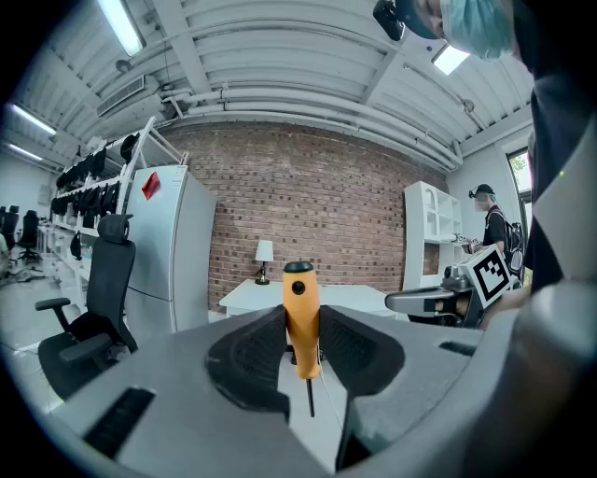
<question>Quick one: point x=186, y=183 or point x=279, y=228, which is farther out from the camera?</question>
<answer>Looks like point x=279, y=228.</answer>
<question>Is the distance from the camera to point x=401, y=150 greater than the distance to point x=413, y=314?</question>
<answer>Yes.</answer>
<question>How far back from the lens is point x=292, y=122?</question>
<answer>1.48 m, roughly.</answer>
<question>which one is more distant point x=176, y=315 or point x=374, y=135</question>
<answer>It's point x=374, y=135.</answer>
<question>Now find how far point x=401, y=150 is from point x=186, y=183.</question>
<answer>Straight line: 2.65 m.</answer>
